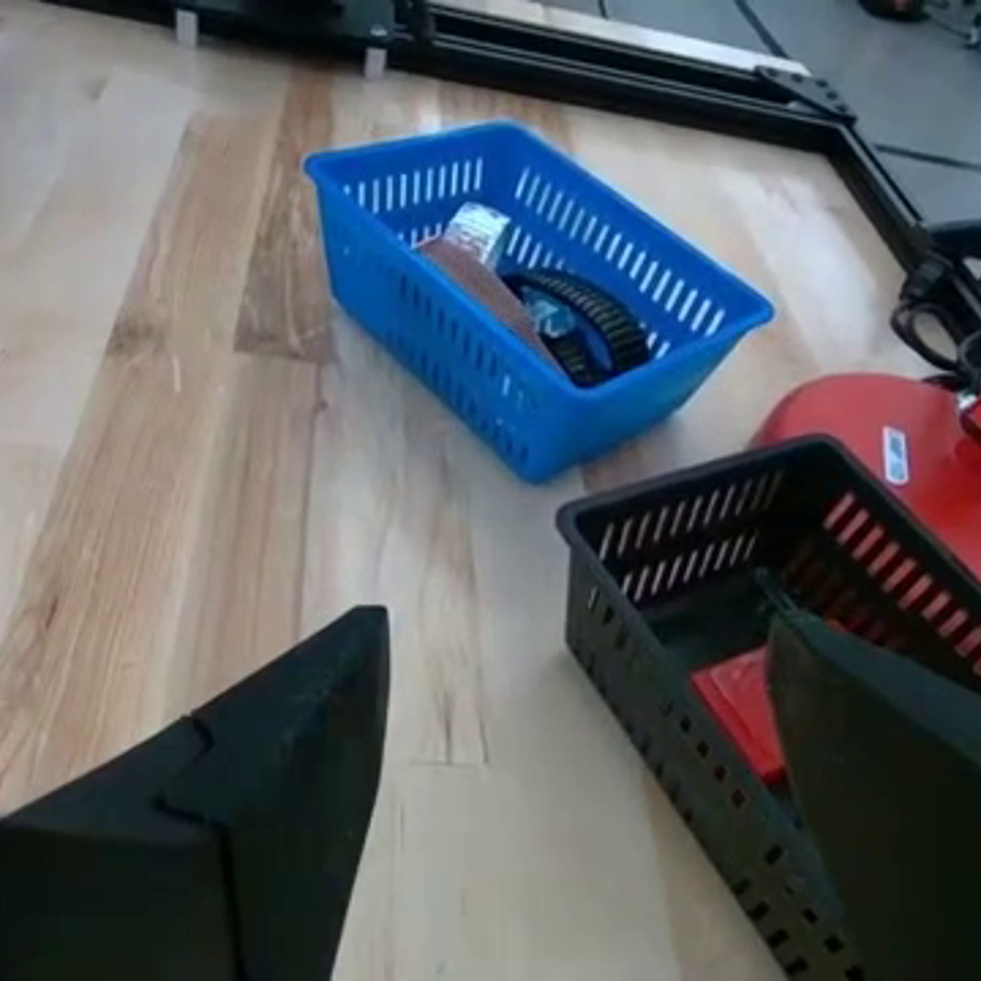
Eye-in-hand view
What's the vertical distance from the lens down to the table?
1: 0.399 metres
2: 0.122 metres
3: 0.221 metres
3: 0.221 metres
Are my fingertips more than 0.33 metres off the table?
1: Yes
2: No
2: No
